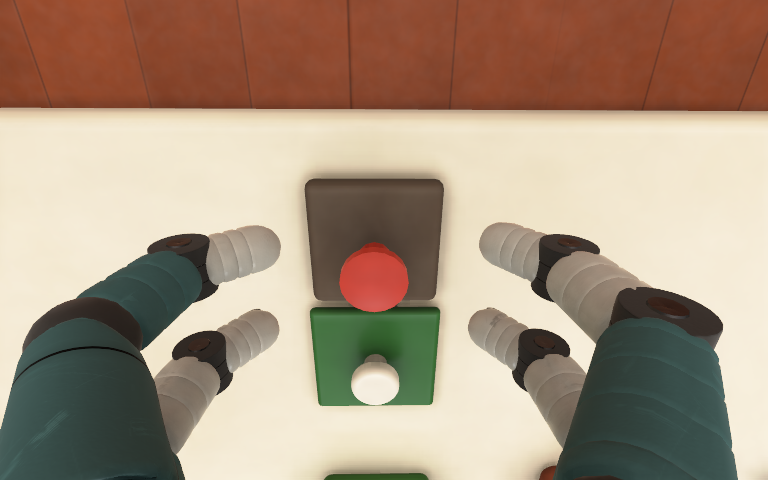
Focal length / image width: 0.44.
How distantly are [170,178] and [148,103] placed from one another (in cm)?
107.8

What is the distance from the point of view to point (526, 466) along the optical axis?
33.1 centimetres

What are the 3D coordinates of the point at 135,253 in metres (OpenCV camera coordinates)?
(-0.168, 0.009, 0.236)

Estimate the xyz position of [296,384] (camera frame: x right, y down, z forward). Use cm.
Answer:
(-7.2, 11.8, 28.5)

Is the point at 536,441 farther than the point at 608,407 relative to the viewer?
Yes

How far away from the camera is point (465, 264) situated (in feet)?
0.798

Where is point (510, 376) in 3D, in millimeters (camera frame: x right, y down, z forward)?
(103, 112, 285)

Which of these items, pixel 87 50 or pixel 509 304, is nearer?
pixel 509 304

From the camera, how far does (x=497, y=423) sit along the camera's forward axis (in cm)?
30.7

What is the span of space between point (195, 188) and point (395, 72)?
940 mm

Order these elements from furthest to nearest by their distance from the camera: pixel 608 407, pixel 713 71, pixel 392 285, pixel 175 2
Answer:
pixel 713 71 > pixel 175 2 > pixel 392 285 > pixel 608 407

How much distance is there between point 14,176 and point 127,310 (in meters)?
0.226

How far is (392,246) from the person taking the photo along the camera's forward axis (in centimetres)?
22.1

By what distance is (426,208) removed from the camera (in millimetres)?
211

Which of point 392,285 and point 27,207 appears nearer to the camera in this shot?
point 392,285

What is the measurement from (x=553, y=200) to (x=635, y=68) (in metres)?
1.132

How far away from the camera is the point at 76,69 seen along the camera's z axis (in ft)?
3.307

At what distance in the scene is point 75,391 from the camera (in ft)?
0.165

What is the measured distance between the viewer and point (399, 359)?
0.266 metres

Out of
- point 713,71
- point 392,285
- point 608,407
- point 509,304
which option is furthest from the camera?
point 713,71

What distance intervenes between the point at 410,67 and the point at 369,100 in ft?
0.495

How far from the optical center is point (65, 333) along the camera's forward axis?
62 millimetres

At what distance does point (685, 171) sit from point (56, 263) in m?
0.418
